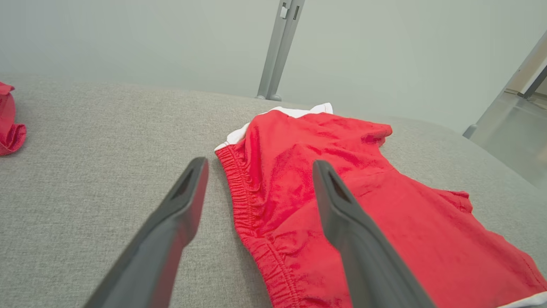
[request] Are the camera and the spot at (252, 76) less than 100cm apart? Write 1 for yes and 0 for no.
[reply] 1
[request] How much distance separates the camera from the spot at (460, 157)? Measure in centimetres. Just the number.
[reply] 49.5
[request] Could you tell me how far apart the spot at (210, 227) and the spot at (272, 77) really are? Measure in centimetres. Just the number.
[reply] 61.4
[request] Find the distance between the spot at (176, 107) and the camera. Measure in centimetres. Just the number.
[reply] 35.1
